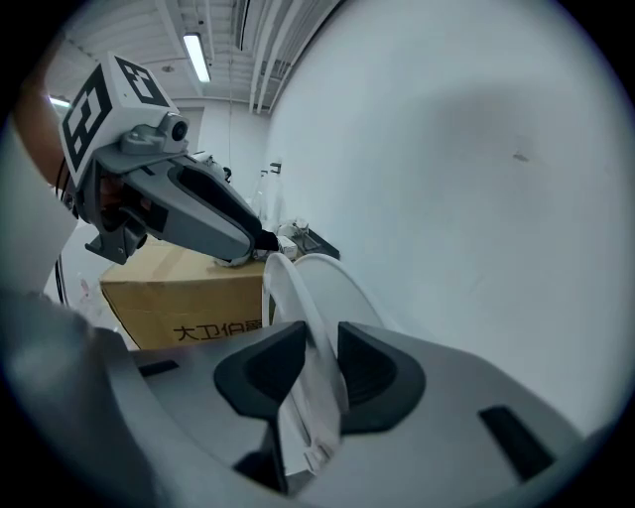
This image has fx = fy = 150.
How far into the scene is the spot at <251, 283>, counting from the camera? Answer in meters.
Somewhere near 0.414 m.
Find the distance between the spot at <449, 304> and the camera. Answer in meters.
Somewhere near 0.220 m.
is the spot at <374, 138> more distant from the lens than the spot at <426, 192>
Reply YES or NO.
YES
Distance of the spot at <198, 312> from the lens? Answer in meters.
0.373 m or so.
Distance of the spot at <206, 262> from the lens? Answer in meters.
About 0.418 m.
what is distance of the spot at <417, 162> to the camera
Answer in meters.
Maybe 0.270 m.
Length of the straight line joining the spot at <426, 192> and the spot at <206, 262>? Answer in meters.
About 0.630 m, straight-line.
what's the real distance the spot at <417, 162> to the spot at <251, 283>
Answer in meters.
0.531 m or so.
